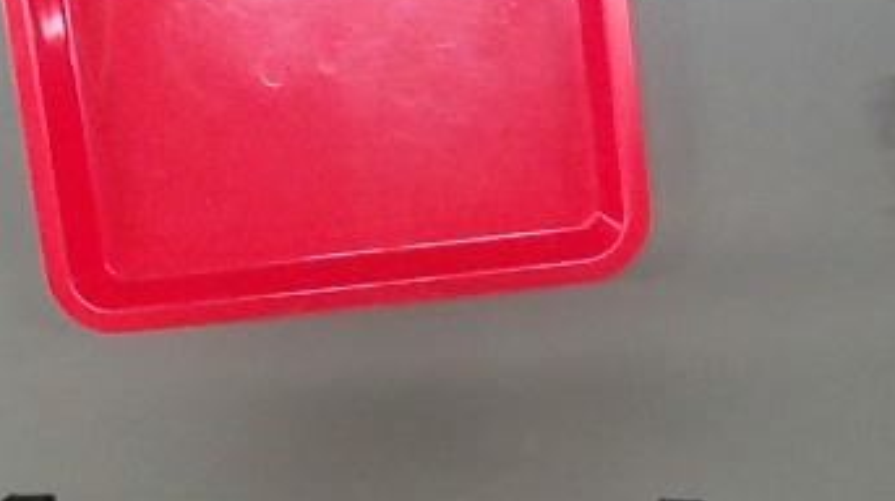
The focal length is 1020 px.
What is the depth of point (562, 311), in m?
0.576
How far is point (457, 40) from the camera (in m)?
0.564
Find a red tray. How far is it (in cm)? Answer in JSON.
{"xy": [324, 56], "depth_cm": 56.7}
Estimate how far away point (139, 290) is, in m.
0.572
